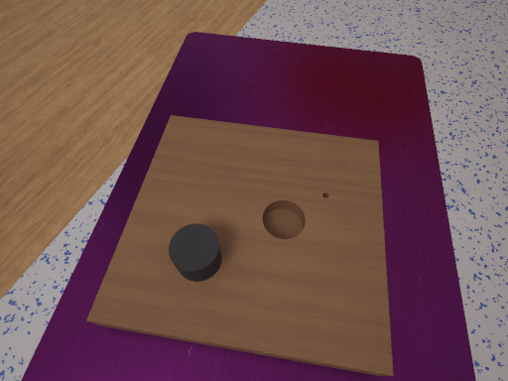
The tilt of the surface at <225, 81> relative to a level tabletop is 0°.
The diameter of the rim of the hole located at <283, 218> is 3.4 cm.
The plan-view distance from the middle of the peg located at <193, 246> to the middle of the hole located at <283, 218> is 7.3 cm.
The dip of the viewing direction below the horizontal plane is 59°.
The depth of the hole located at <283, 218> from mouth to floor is 1.6 cm.
